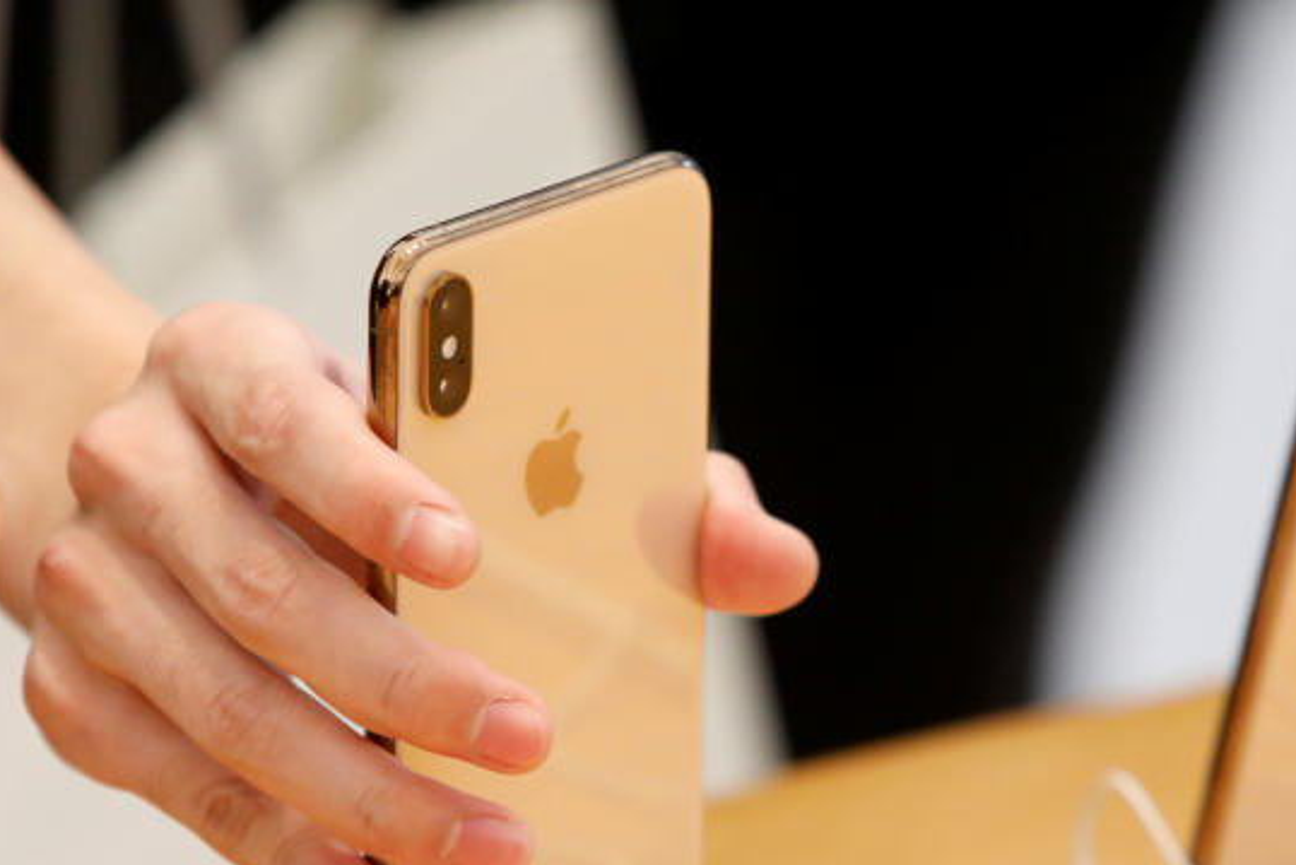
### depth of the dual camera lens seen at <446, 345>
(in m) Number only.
0.719

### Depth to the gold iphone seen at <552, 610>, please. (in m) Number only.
0.748

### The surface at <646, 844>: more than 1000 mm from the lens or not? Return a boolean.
False

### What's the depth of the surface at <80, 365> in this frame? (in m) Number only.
0.827

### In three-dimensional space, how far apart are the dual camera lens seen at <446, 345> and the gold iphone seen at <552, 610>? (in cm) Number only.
5.4

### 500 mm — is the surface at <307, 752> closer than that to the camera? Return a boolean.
False

